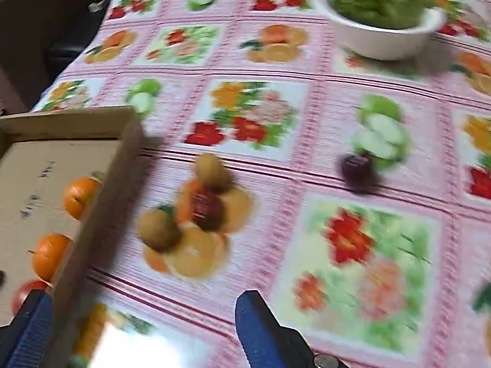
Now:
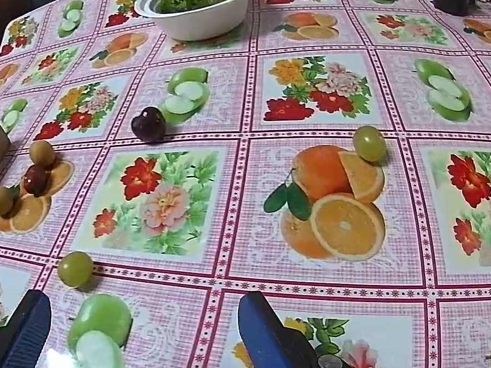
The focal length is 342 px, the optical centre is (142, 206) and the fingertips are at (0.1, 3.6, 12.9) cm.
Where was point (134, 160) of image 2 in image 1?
[337, 211]
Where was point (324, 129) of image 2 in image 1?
out of view
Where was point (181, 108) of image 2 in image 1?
[381, 150]
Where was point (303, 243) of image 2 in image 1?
out of view
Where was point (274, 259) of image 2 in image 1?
[475, 365]
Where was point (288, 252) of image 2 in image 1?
[485, 359]
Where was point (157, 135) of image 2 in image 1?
[363, 183]
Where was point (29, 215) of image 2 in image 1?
[197, 257]
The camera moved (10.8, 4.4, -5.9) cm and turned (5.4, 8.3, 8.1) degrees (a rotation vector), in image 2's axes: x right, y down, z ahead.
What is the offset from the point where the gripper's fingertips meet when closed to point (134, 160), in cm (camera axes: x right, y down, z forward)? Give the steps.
Same point in image 1: (337, 211)
Lens distortion: too large to triangulate
Depth ≈ 27.8 cm
Right of the camera = (x - centre x) * depth / focal length = (134 - 142) * 27.8 / 342 = -0.7 cm
Down from the camera = (y - centre y) * depth / focal length = (160 - 206) * 27.8 / 342 = -3.7 cm
From the fingertips = (right, down, depth) - fingertips = (-0.7, -3.7, 27.8) - (0.1, 3.6, 12.9) = (-0.8, -7.3, 14.9) cm
Between the fingers? no
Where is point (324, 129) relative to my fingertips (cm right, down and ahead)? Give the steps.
Same point in image 1: out of view, so can't triangulate
Depth ≈ 22.4 cm
Right of the camera ≈ 13.6 cm
Down from the camera ≈ -5.8 cm
From the fingertips = (right, down, depth) - fingertips = (13.6, -5.8, 22.4) - (0.1, 3.6, 12.9) = (13.5, -9.4, 9.5) cm
Between the fingers? no
